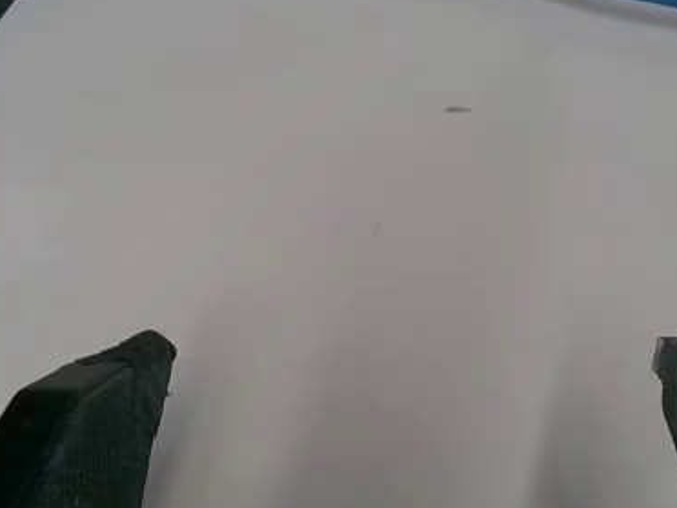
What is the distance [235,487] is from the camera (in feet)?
0.429

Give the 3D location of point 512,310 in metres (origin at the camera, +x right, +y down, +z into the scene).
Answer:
(0.037, 0.012, 0.154)

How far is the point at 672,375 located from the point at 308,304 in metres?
0.081

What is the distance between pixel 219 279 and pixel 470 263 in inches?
2.21

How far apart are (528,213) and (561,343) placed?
0.036 meters

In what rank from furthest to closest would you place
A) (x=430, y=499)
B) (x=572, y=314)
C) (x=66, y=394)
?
1. (x=572, y=314)
2. (x=430, y=499)
3. (x=66, y=394)

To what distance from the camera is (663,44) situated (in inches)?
8.10

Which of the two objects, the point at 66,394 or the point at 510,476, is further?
the point at 510,476

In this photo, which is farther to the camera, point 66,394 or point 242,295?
point 242,295

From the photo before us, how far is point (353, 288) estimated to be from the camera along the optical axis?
158 millimetres

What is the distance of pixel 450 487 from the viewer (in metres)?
0.130

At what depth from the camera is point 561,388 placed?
141 millimetres

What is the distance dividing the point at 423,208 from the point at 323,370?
0.162 ft

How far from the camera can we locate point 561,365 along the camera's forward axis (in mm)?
145

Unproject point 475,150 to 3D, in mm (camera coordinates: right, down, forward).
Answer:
(35, -26, 184)

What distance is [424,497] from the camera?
0.129 meters

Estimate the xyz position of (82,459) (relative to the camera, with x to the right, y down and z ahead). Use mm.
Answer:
(-25, 20, 71)

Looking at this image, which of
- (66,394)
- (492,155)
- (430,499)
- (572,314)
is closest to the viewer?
(66,394)

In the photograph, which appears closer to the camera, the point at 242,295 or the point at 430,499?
the point at 430,499

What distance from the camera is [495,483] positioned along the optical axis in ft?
0.426

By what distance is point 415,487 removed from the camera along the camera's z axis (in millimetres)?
130

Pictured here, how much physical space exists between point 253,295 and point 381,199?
0.131 ft
